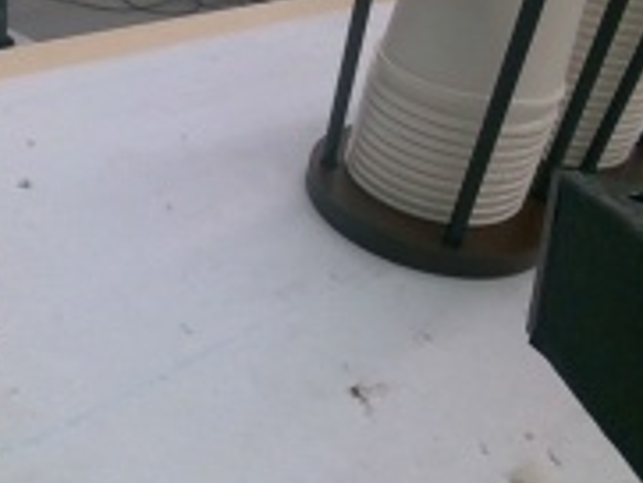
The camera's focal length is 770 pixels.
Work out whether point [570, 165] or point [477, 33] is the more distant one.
Probably point [570, 165].
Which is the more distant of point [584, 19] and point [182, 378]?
It's point [584, 19].
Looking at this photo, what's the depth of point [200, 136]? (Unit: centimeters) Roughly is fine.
About 36 centimeters.
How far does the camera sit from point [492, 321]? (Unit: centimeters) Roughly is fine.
Roughly 29 centimeters from the viewpoint.
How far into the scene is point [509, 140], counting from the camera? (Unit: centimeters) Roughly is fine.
31 centimeters.
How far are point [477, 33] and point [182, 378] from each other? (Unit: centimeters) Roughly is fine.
About 16 centimeters apart.
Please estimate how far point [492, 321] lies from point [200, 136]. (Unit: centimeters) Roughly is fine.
Close to 16 centimeters.
